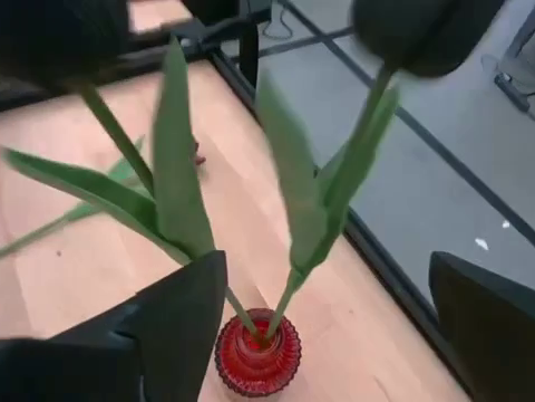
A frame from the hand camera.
If you stood in front of the camera, facing it, which way, right or left, would you turn your head to look straight at the broad leaf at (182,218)?
Answer:
Right
If the broad leaf and the red vase swapped places, would the broad leaf end up closer to the camera than it is now?
Answer:
No
If the image were mistakenly rotated a full 360 degrees, which side of centre would the broad leaf land on, left or right?
Answer:
Left
